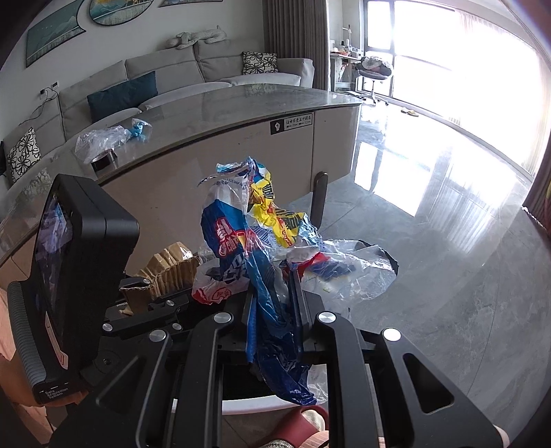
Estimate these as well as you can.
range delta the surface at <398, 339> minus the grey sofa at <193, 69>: -1482mm
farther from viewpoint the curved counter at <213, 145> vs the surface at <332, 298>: the curved counter at <213, 145>
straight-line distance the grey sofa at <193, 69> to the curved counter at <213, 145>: 1992mm
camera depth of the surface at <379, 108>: 2370mm
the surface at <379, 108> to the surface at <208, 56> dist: 2300mm
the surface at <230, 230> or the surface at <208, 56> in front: the surface at <230, 230>
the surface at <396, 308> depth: 476mm
